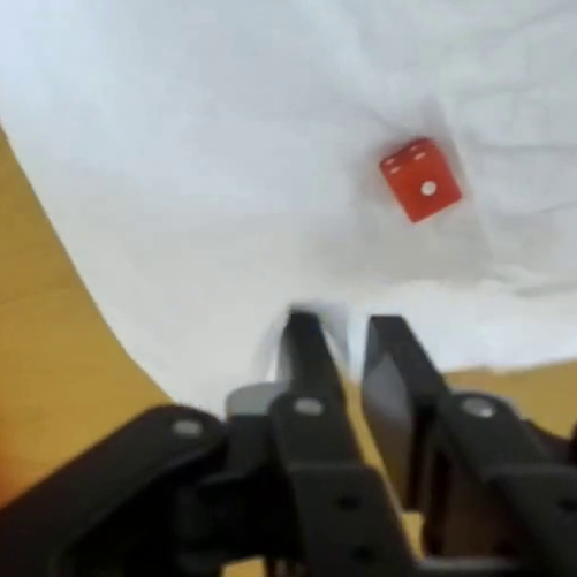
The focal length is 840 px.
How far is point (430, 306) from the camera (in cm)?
24.4
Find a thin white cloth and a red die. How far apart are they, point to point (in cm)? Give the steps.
Thin white cloth: pixel (234, 22), depth ~ 21.3 cm
Red die: pixel (418, 172), depth ~ 21.8 cm
Gap in the image plane ~ 6.1 cm
Depth gap = 21.8 - 21.3 = 0.5 cm
Straight-line distance = sqrt(gap in the image plane**2 + depth gap**2) = sqrt(6.1**2 + 0.5**2) = 6.1 cm
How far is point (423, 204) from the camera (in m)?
0.22
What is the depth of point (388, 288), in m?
0.24
